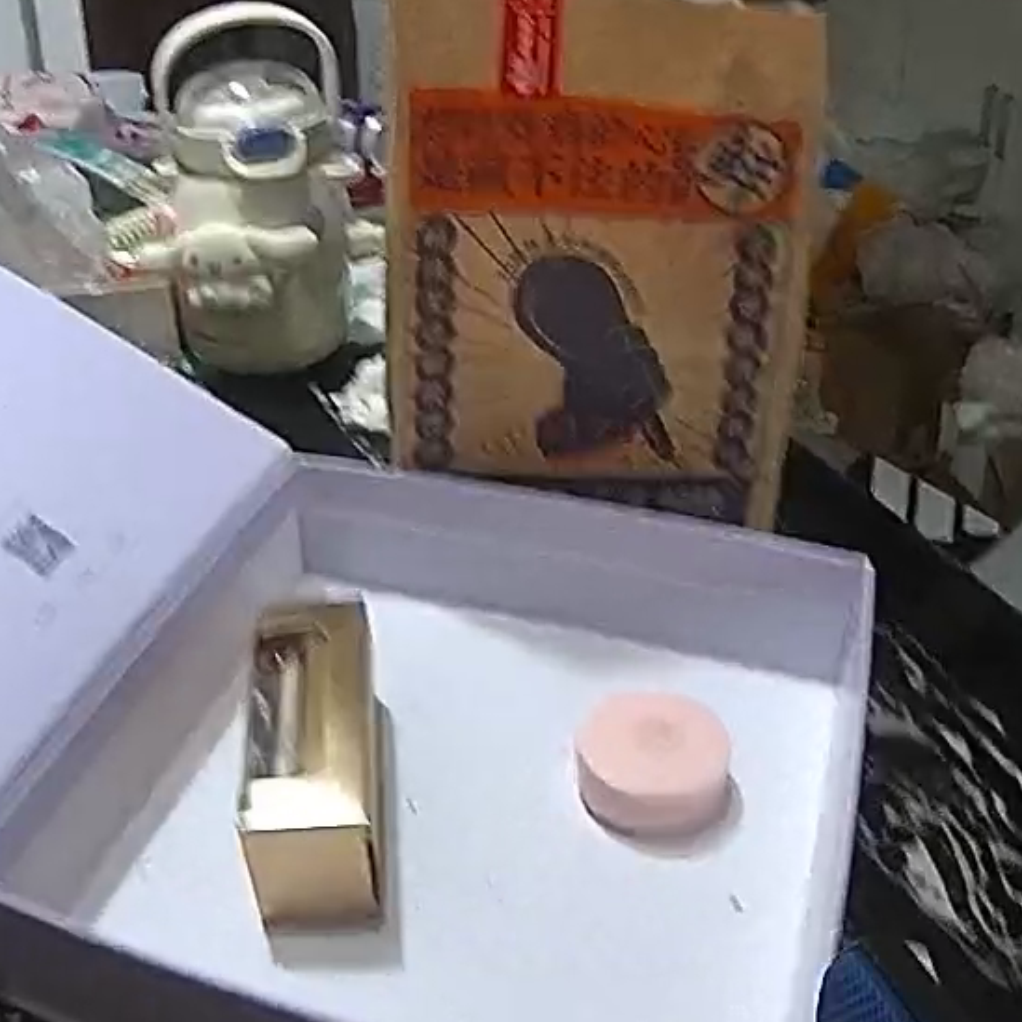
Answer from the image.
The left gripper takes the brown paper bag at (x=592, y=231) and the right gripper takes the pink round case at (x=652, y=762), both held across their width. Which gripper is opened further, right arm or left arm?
Left arm
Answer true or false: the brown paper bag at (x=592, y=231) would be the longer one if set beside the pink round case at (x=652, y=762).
True
